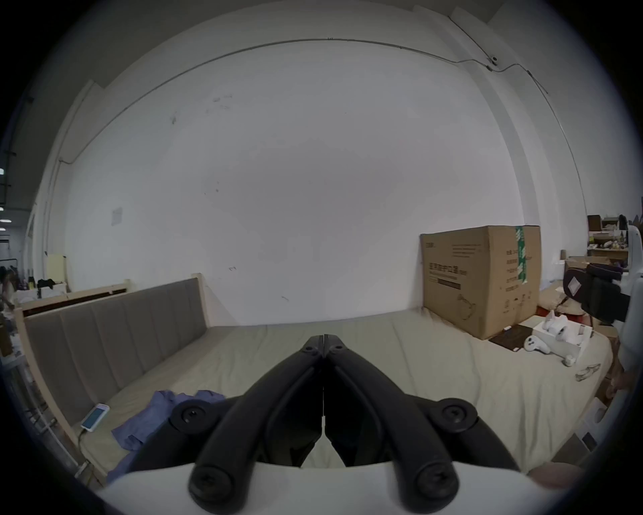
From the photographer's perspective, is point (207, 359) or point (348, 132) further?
point (348, 132)

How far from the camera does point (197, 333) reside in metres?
0.968

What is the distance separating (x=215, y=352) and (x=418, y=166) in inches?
66.83

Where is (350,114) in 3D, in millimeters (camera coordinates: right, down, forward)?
(210, -1052, 1130)

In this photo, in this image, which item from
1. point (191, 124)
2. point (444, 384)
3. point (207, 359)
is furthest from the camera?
point (191, 124)

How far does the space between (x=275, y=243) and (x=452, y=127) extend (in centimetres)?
176.4

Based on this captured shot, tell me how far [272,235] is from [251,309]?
0.508 meters

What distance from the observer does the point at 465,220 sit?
3.847 ft

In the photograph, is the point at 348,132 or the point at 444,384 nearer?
the point at 444,384

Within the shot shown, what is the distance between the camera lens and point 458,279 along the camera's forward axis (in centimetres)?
79.9

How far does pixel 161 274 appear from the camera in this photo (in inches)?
45.25

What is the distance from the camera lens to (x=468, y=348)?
56.3 centimetres

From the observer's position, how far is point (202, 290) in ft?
3.752

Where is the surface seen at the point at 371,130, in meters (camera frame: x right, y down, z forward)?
(0.359, -0.914, 1.136)

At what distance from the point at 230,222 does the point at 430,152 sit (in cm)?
152.4

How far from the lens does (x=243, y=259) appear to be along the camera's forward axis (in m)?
1.162

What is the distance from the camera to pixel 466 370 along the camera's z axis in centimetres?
44.4

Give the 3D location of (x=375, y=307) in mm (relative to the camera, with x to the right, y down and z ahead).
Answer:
(349, 323, 1187)

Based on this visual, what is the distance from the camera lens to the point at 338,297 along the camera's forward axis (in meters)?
1.180

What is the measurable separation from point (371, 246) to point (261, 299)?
0.786 m

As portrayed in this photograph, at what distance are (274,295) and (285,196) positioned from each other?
0.633m

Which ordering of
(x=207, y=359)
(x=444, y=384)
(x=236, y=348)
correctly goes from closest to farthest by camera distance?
(x=444, y=384), (x=207, y=359), (x=236, y=348)
